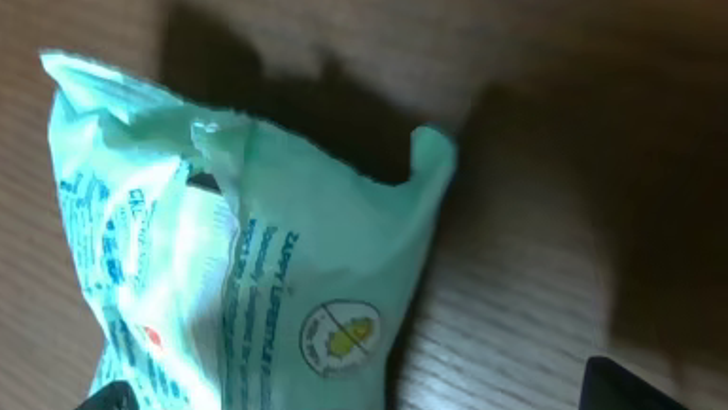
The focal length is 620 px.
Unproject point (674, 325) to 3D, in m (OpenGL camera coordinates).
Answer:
(0.051, -0.020, -0.103)

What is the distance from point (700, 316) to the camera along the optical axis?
0.102 meters

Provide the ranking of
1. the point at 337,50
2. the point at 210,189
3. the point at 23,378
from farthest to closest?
the point at 23,378
the point at 337,50
the point at 210,189

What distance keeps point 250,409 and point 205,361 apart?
0.010 meters

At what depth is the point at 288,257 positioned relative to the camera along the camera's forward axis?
3.73 inches

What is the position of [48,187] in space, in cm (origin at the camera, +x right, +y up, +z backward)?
(-7.6, 0.4, -14.5)

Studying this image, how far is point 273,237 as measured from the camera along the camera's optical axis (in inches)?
3.69

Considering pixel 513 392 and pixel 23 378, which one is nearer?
pixel 513 392

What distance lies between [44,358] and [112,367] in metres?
0.055

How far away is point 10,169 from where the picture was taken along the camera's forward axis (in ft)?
0.487

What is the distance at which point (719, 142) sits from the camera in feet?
0.318

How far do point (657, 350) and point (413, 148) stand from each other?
54 mm

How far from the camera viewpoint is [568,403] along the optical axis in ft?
0.365

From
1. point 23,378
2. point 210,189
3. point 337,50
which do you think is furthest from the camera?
point 23,378

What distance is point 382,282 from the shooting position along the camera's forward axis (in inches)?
4.05

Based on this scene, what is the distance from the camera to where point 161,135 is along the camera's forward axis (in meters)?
0.102

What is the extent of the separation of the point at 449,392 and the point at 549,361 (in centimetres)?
2.0

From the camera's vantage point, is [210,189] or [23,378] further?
[23,378]

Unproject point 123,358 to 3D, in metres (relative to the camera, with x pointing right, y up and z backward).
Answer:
(-0.043, -0.027, -0.108)

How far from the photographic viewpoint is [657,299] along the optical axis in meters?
0.103

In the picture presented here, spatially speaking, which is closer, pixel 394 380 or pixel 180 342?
pixel 180 342

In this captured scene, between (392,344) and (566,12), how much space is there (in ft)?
0.211

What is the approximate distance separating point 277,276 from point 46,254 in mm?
85
